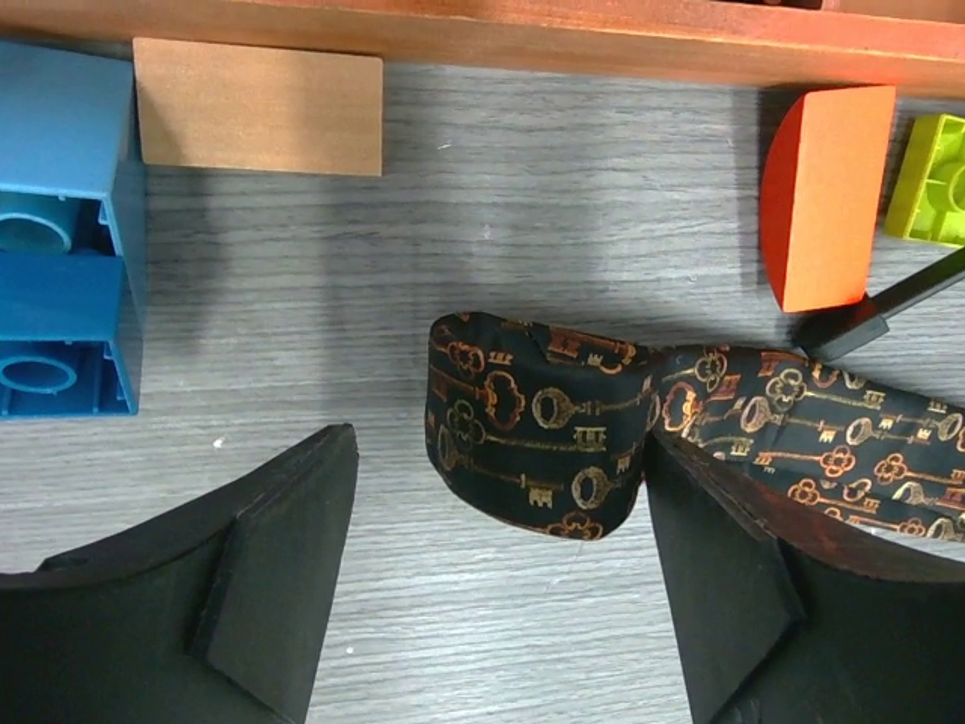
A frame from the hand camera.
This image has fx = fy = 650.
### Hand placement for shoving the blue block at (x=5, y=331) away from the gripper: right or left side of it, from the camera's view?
right

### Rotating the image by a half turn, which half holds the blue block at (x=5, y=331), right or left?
right

